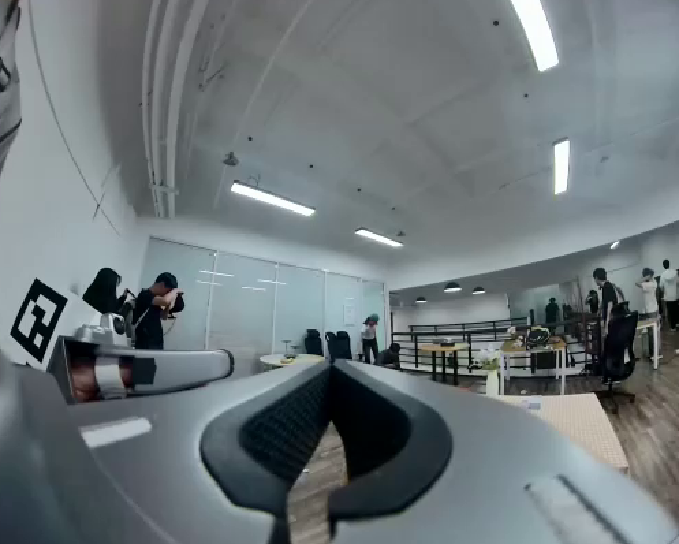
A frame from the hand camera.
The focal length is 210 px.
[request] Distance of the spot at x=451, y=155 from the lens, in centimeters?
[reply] 291.4 cm
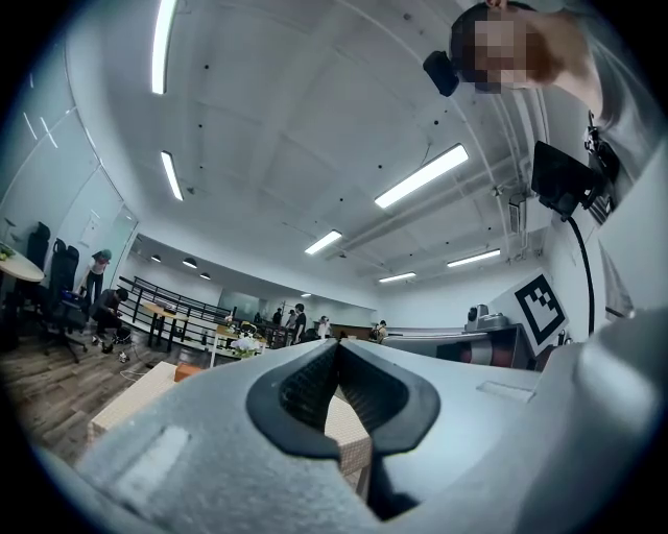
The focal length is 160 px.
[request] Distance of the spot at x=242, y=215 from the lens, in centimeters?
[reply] 407.1 cm
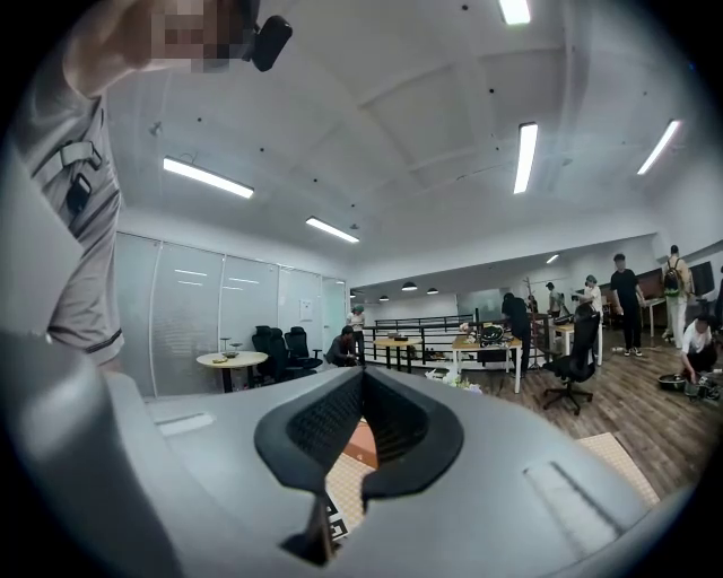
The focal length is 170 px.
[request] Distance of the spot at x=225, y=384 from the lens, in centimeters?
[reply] 178.4 cm
